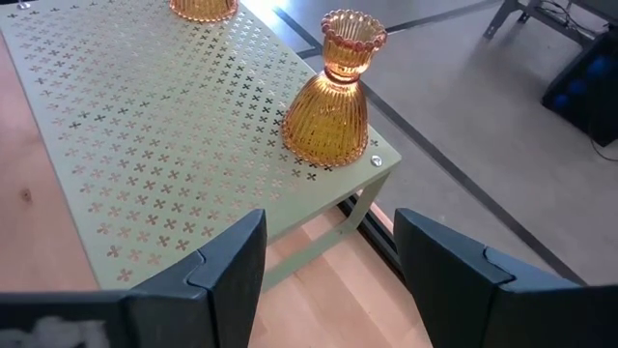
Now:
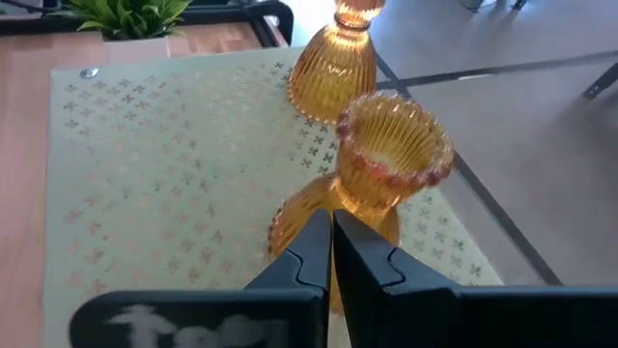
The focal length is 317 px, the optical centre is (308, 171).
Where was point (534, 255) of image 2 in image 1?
[461, 175]
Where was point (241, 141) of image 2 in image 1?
[152, 36]
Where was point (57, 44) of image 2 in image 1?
out of view
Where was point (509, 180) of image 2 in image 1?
[433, 118]
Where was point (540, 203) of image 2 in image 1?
[461, 132]
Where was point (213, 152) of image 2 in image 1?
[133, 43]
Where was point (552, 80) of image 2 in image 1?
[458, 27]
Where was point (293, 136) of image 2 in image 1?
[189, 31]
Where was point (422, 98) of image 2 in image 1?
hidden
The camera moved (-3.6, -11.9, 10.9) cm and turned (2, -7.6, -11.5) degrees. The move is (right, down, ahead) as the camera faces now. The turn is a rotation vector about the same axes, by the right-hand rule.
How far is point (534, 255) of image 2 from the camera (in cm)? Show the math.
Match in image 1: (461, 175)
Lens distortion: small
With the camera's turn undone = (461, 175) rotated by (-2, 7.6, 11.5) degrees = (512, 224)
Shift in y = 224 − 255 = -31 px
Pixels from centre = 224 − 171 = 53 px
Depth = (focal length × move down − pixels from centre × move ahead) / shift = (317 × (-11.9) − 53 × 10.9) / (-31) = (-3772.3 − 577.7) / (-31) = -4350 / (-31) = 140.3 cm
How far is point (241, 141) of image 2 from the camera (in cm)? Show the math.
Match in image 1: (152, 36)
Lens distortion: small
With the camera's turn undone = (152, 36) rotated by (-2, 7.6, 11.5) degrees = (229, 32)
Shift in y = 32 − 141 = -109 px
Pixels from centre = 32 − 171 = -139 px
Depth = (focal length × move down − pixels from centre × move ahead) / shift = (317 × (-11.9) − (-139) × 10.9) / (-109) = (-3772.3 − (-1515.1)) / (-109) = -2257.2 / (-109) = 20.7 cm
